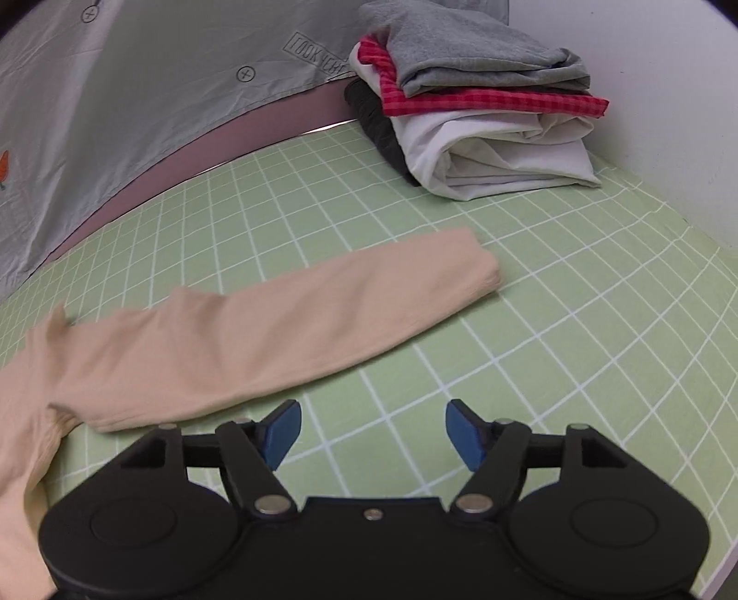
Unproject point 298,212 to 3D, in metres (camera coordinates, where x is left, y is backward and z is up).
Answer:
(0.080, -0.331, 0.109)

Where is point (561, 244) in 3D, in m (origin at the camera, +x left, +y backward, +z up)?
(-0.163, -0.269, 0.067)

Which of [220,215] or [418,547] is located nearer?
[418,547]

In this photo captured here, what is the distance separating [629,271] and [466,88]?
0.743 feet

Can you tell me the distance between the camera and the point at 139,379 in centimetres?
22.0

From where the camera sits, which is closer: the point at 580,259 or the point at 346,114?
the point at 580,259

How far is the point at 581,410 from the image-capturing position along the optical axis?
178mm

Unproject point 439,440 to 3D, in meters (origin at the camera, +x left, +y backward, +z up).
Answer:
(-0.034, -0.180, -0.066)

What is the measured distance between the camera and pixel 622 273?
243mm

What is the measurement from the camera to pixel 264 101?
43.2cm

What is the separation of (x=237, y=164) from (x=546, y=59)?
1.408 feet

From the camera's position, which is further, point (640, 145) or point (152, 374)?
point (640, 145)

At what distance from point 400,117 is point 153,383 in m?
0.334

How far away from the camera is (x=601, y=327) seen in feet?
0.697

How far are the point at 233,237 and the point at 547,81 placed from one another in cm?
36.2

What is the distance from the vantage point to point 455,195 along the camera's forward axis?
31.2 cm

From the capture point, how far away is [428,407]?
0.193 metres

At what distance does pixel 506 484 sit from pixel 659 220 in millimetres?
402

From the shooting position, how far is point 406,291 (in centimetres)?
25.0

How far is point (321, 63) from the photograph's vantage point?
1.401 ft

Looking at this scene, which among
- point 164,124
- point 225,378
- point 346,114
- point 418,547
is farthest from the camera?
point 346,114

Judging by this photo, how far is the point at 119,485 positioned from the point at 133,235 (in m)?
0.439

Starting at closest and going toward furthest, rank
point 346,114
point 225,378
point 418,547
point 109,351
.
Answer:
point 418,547
point 225,378
point 109,351
point 346,114
